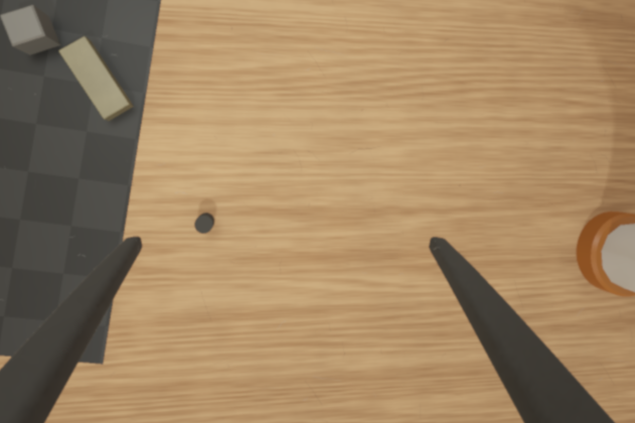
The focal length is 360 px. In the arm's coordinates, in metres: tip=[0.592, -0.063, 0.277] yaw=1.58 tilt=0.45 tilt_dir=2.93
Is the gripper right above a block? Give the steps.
Block: pixel (96, 79)
Going straight down, the gripper lands at: (258, 184)
Gap right in the image ≈ -0.149 m
Gap up in the image ≈ 0.098 m
Image right, in the arm's axes = (cos(yaw), sin(yaw)) = (cos(1.58), sin(1.58)) = (-0.009, 1.000)
Image up, in the arm's axes = (-sin(yaw), cos(yaw)) = (-1.000, -0.009)
Move = gap right × image right + gap up × image up = -0.149 × (-0.009, 1.000) + 0.098 × (-1.000, -0.009) = (-0.097, -0.150) m
New position = tip + move = (0.592, -0.063) + (-0.097, -0.150) = (0.495, -0.213) m
Distance to move = √((-0.097)² + (-0.150)²) = 0.179 m
Lined up (within 0.02 m)? 0.179 ≥ 0.02, so no
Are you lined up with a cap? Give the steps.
Cap: pixel (204, 223)
Going straight down, the gripper lands at: (258, 184)
Gap right in the image ≈ -0.050 m
Gap up in the image ≈ -0.034 m
Image right, in the arm's axes = (cos(yaw), sin(yaw)) = (cos(1.58), sin(1.58)) = (-0.009, 1.000)
Image up, in the arm's axes = (-sin(yaw), cos(yaw)) = (-1.000, -0.009)
Move = gap right × image right + gap up × image up = -0.050 × (-0.009, 1.000) + (-0.034) × (-1.000, -0.009) = (0.034, -0.050) m
New position = tip + move = (0.592, -0.063) + (0.034, -0.050) = (0.626, -0.113) m
Distance to move = √(0.034² + (-0.050)²) = 0.060 m
Lined up (within 0.02 m)? 0.060 ≥ 0.02, so no
